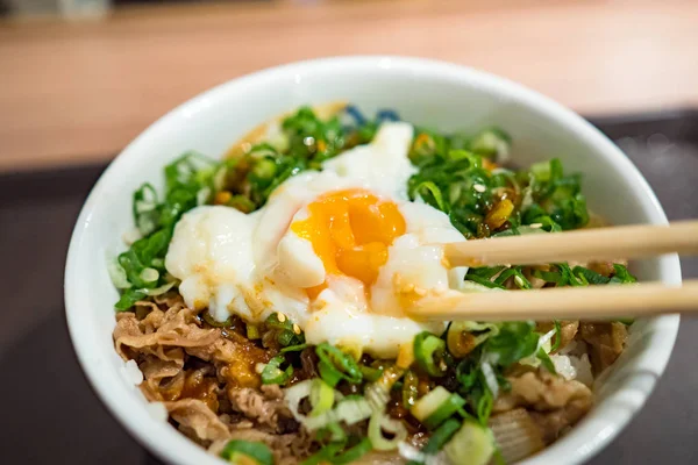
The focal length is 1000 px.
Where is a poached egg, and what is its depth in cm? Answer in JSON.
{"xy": [323, 252], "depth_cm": 25.6}
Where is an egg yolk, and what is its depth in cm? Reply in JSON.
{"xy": [350, 234], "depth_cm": 26.1}
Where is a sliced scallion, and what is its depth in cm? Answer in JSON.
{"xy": [429, 353], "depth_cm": 24.1}
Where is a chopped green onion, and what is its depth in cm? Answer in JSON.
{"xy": [337, 364], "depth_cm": 24.0}
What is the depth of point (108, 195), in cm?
27.0
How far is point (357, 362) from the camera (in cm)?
24.4
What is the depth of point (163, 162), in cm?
29.1
